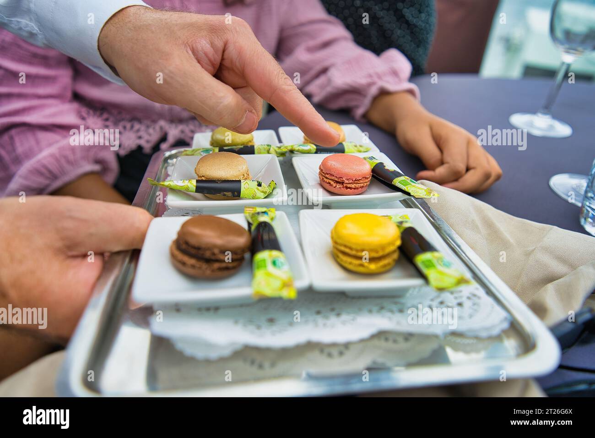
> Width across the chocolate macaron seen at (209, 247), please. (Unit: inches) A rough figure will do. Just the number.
2
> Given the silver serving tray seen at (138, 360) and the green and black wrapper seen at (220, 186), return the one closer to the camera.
silver serving tray
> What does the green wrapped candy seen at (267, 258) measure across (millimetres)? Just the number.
19
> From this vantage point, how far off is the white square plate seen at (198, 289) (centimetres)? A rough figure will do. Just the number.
29
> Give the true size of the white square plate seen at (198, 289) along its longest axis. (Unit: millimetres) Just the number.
100
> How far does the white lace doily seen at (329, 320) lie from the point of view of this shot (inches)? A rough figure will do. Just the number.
11
